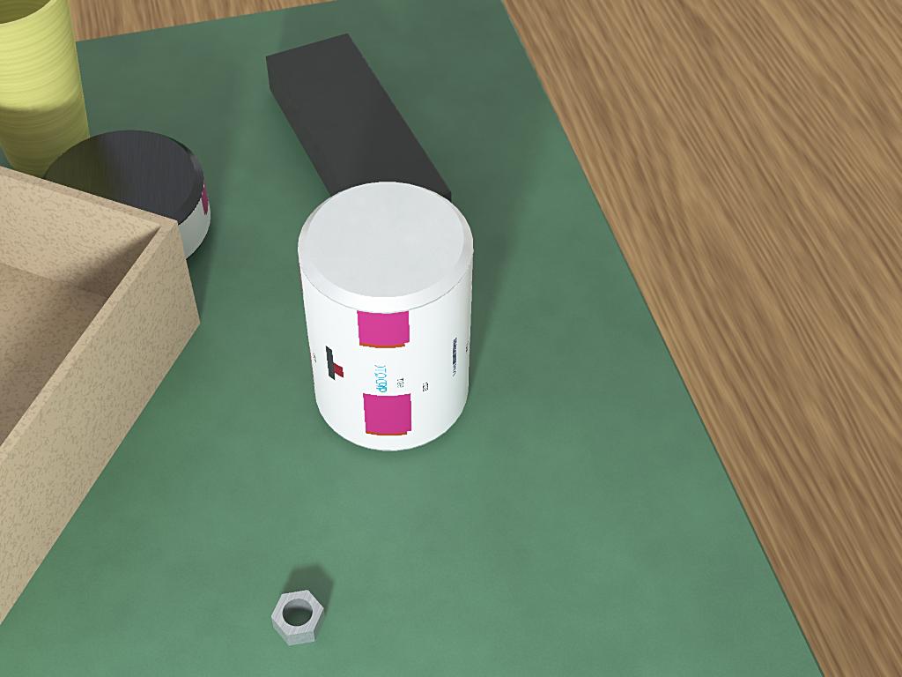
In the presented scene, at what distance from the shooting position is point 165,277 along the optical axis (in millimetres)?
598

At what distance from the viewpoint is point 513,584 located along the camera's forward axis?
56.2 centimetres

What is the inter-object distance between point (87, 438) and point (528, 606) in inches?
8.22

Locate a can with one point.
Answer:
(388, 313)

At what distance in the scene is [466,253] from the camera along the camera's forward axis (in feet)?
1.762

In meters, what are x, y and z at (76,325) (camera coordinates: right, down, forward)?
(-0.188, -0.006, 0.645)

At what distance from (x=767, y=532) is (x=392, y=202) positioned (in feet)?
3.292

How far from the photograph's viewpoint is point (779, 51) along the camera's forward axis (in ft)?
6.422

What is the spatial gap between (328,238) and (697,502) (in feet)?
0.682

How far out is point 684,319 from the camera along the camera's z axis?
1.629 metres

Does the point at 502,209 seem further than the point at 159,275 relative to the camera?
Yes

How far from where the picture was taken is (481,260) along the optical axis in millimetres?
680

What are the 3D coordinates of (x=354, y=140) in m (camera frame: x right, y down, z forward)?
(-0.052, -0.107, 0.696)

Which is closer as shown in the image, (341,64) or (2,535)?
(2,535)

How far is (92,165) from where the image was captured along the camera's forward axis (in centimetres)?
67.1

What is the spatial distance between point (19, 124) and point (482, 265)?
255 millimetres

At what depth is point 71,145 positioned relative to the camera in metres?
0.707

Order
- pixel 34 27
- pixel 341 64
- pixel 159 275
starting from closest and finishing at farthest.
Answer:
pixel 159 275, pixel 34 27, pixel 341 64
